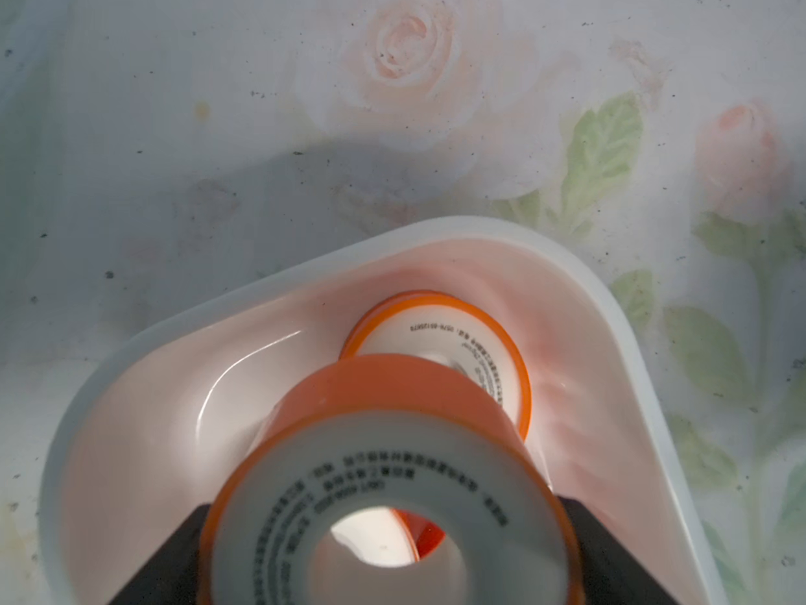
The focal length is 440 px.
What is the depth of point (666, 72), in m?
0.191
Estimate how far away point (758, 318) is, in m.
0.191
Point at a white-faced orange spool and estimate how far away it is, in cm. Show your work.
Pixel: (384, 431)
Edges: (222, 488), (548, 488)
Size in pixels = 548 - 222 = 326 px
Real size: about 5.1 cm
Depth = focal length * real size / size in pixels = 440 * 5.1 / 326 = 6.9 cm
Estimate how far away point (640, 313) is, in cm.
18.8
